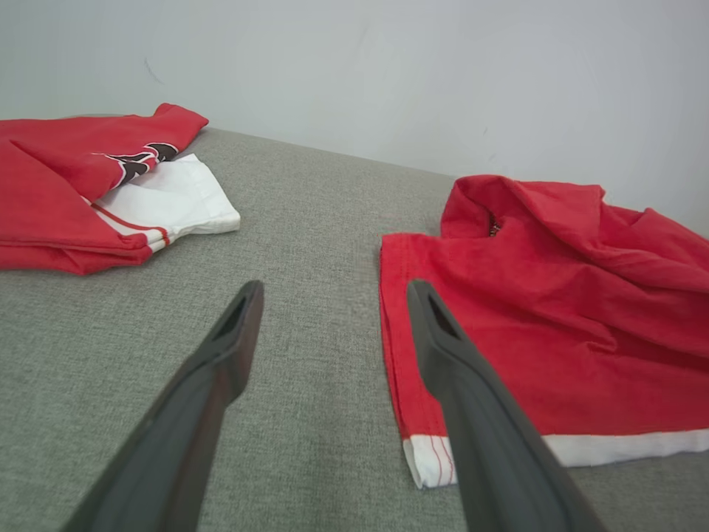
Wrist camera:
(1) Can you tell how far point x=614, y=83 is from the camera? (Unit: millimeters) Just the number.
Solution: 553
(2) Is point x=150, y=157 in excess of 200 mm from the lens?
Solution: Yes
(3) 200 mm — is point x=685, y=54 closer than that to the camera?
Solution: No
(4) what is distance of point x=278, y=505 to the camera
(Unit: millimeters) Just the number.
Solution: 136
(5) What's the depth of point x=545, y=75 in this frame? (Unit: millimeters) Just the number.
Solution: 543
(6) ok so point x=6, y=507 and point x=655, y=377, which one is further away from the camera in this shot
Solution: point x=655, y=377
